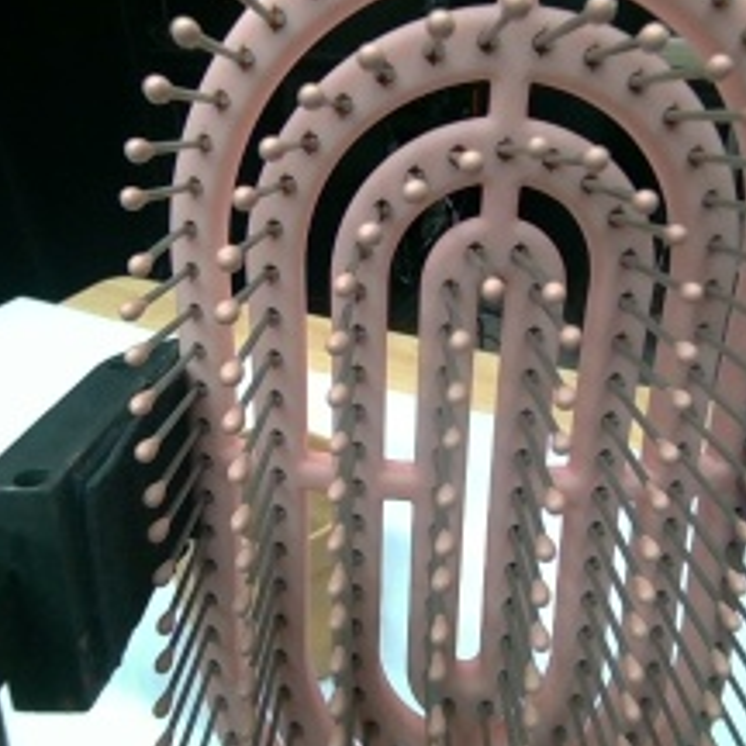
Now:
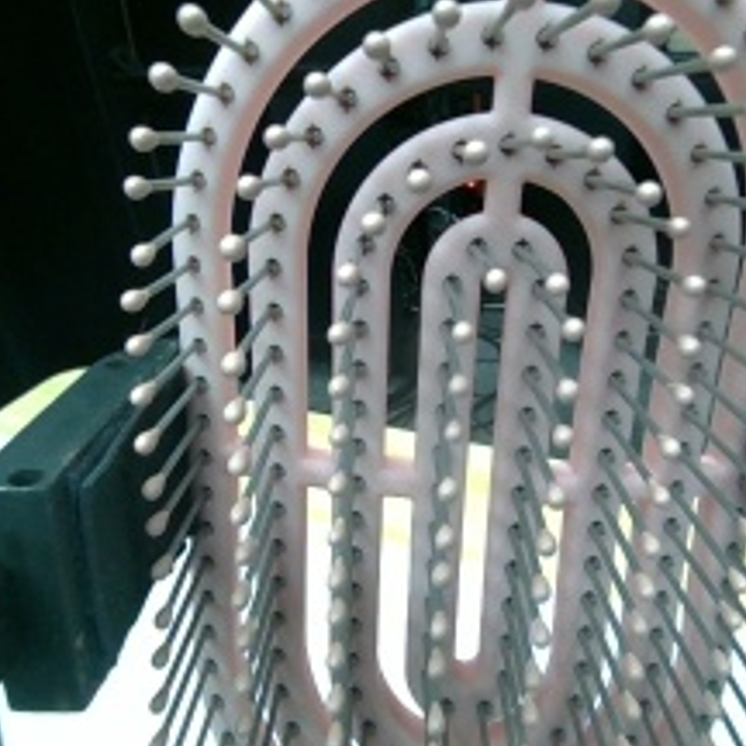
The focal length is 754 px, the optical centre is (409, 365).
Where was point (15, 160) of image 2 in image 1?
[57, 112]
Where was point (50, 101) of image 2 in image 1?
[90, 63]
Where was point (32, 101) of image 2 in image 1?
[76, 62]
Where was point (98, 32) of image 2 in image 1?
[137, 5]
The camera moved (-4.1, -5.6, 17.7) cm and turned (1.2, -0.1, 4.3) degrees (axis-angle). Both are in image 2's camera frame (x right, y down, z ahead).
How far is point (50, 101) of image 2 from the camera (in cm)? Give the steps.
In image 1: (90, 63)
Lens distortion: small
Corrected for the turn = (90, 63) rotated by (-1.2, 0.1, -4.3) degrees = (73, 106)
Shift in x = 73 - 50 = 23 px
Pixels from centre = 73 - 409 = -336 px
Depth = (focal length * move right - pixels from centre * move ahead) / shift = (754 * (-4.1) - (-336) * 17.7) / 23 = (-3091.4 - (-5947.2)) / 23 = 2855.8 / 23 = 124.2 cm
